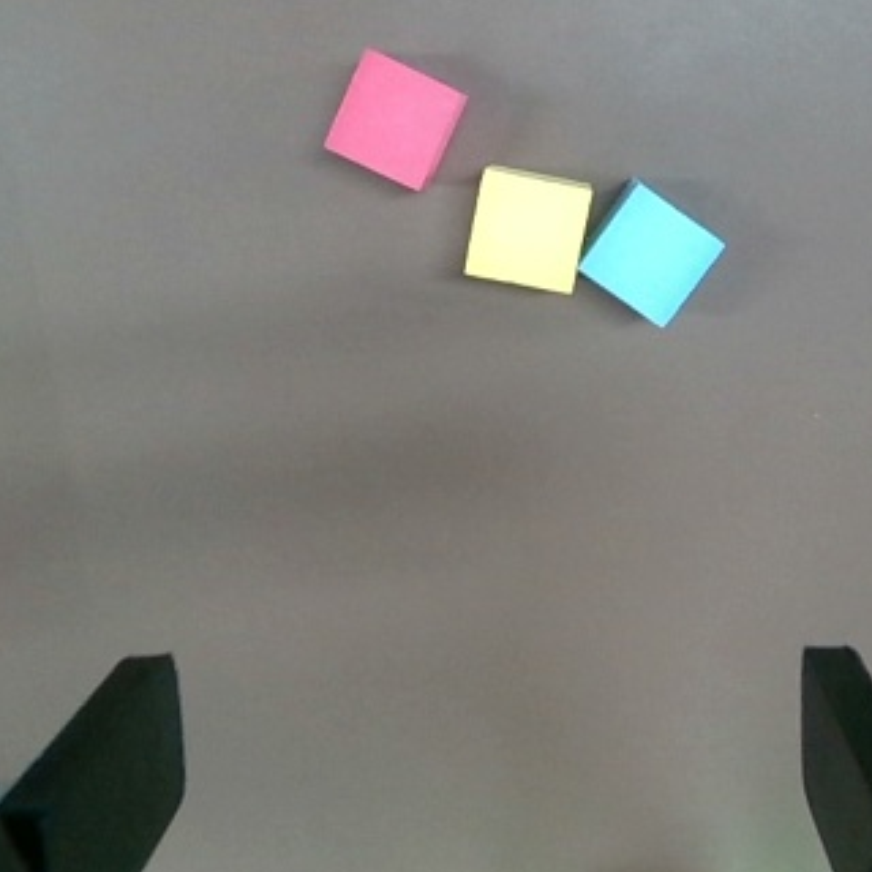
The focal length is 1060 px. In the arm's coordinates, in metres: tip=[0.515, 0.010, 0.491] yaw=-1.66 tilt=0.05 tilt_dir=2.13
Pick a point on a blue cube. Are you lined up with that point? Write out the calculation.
Blue cube: pixel (649, 254)
Going straight down, the gripper lands at: (564, 280)
Offset right in the picture ≈ 0.048 m
Offset up in the picture ≈ 0.013 m
Picture right, in the arm's axes = (cos(yaw), sin(yaw)) = (cos(-1.66), sin(-1.66)) = (-0.089, -0.996)
Picture up, in the arm's axes = (-sin(yaw), cos(yaw)) = (0.996, -0.089)
Move = offset right × picture right + offset up × picture up = 0.048 × (-0.089, -0.996) + 0.013 × (0.996, -0.089) = (0.009, -0.049) m
Target = tip + move = (0.515, 0.010) + (0.009, -0.049) = (0.524, -0.039) m
Length of the move = √(0.009² + (-0.049)²) = 0.050 m
Lined up (within 0.02 m)? 0.050 ≥ 0.02, so no
